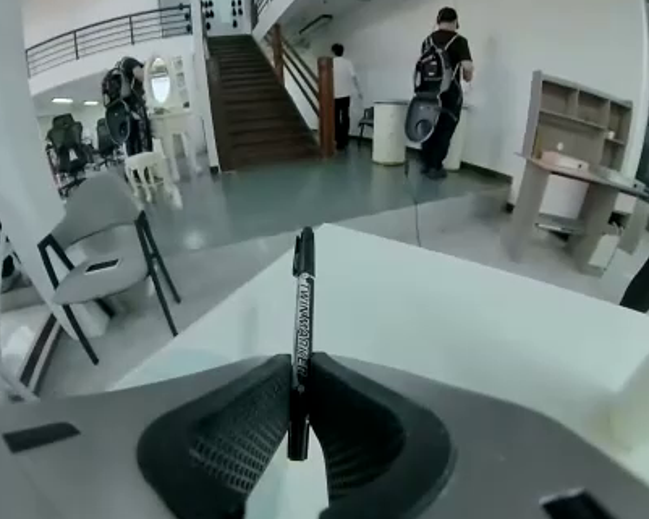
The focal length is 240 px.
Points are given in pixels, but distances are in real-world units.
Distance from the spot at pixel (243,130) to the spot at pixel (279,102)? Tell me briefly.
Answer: Around 0.82 m.
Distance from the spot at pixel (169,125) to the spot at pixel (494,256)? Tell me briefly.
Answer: Around 3.39 m.
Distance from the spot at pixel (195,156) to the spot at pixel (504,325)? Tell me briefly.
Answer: Around 3.30 m.
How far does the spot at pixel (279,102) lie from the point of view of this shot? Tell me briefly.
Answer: I'd estimate 3.16 m.
